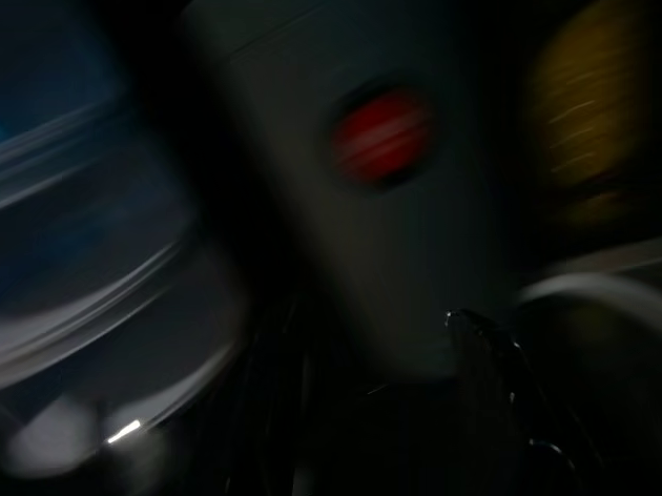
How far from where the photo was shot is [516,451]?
6.7 centimetres

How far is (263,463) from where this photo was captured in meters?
0.06

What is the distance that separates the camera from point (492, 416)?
75 millimetres

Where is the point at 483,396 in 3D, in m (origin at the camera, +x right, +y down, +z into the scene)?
(0.029, 0.028, 0.079)

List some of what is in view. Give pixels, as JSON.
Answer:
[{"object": "grey cylinder", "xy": [342, 195]}]

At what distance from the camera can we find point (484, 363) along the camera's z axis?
82 mm

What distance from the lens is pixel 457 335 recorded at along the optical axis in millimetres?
98

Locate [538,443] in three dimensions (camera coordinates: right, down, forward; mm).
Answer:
(32, 30, 64)

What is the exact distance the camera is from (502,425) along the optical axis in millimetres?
71

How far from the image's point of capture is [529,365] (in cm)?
7.6

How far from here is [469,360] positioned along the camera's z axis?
0.09m
